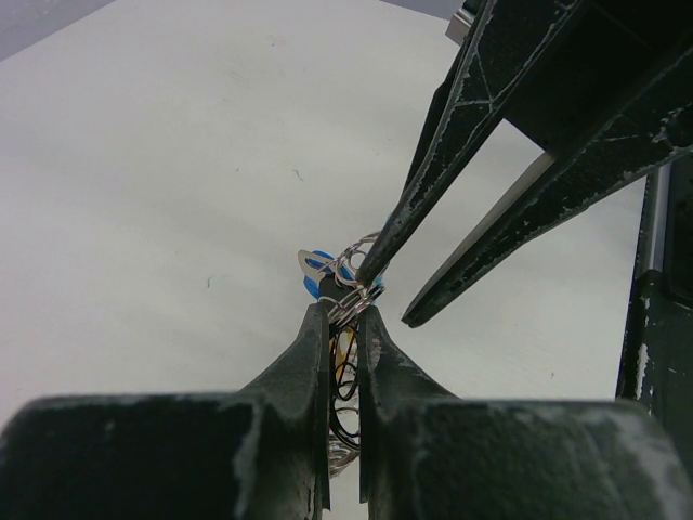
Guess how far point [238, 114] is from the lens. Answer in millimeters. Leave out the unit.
448

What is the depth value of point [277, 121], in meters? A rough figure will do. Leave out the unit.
0.44

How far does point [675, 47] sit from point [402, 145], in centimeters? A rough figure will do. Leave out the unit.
35

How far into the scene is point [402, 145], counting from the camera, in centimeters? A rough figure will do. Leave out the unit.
43

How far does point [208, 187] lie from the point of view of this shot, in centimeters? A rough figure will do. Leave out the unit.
39

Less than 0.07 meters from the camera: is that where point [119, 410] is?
yes

